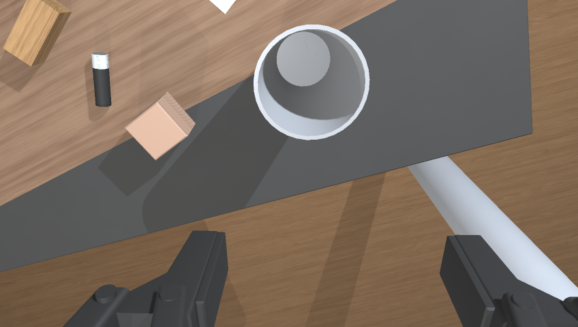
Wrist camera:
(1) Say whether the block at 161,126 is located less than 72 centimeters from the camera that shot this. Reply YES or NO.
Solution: YES.
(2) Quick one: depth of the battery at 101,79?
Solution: 38.0 centimeters.
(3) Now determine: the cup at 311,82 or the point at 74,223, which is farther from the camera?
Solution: The point at 74,223.
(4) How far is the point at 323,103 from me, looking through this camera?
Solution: 34.6 centimeters.
